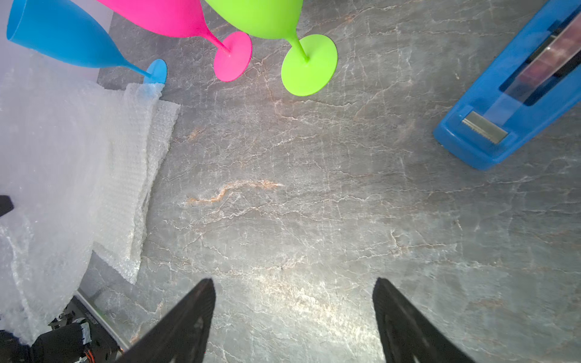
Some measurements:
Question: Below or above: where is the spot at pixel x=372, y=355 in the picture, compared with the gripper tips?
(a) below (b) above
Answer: (a) below

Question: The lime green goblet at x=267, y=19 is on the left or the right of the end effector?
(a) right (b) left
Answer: (b) left

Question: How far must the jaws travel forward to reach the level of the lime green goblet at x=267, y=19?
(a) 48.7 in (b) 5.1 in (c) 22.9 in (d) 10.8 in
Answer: (b) 5.1 in

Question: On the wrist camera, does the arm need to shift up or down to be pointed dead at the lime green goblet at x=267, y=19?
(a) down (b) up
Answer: (b) up

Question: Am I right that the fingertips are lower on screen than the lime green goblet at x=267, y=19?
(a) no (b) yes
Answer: (b) yes

